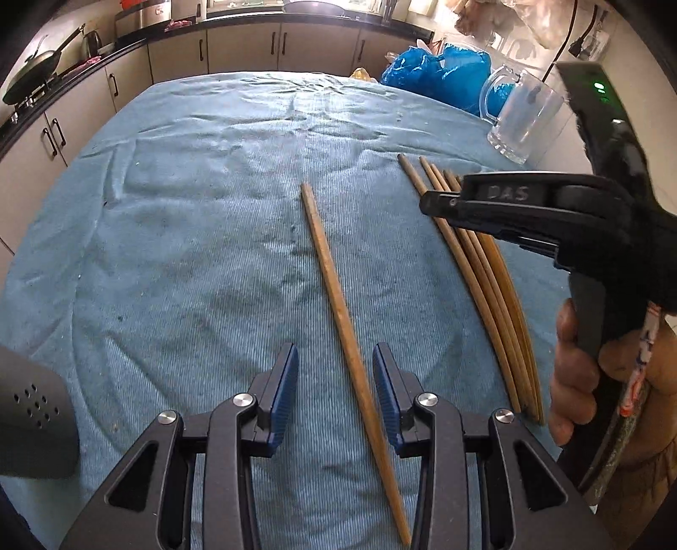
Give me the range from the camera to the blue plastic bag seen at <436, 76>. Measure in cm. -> Its depth is about 44.7 cm.
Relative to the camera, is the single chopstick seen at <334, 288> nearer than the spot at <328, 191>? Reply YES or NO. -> YES
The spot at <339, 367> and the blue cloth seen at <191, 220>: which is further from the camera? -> Looks like the blue cloth seen at <191, 220>.
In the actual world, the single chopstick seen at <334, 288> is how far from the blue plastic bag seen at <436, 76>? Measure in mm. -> Best guess: 634 mm.
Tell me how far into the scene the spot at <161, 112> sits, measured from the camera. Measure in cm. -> Roughly 22.2 cm from the viewpoint.
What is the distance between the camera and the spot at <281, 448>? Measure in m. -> I'd estimate 0.104 m.
